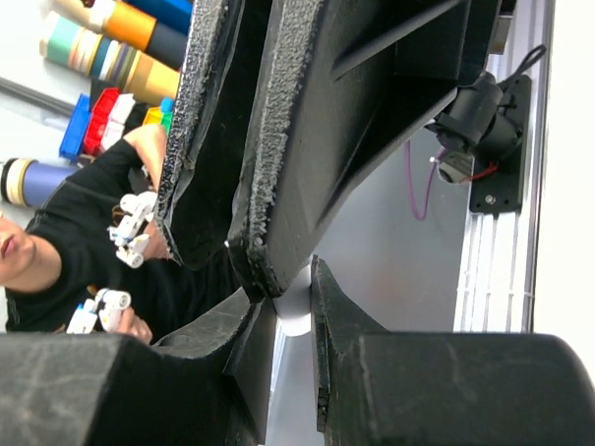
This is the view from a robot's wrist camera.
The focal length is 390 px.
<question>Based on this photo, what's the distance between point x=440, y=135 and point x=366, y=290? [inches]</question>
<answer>12.3 inches</answer>
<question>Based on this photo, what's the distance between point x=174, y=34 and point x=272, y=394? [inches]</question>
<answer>93.4 inches</answer>
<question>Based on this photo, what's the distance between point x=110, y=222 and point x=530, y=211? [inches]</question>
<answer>34.9 inches</answer>
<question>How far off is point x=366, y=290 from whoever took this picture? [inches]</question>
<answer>26.5 inches</answer>
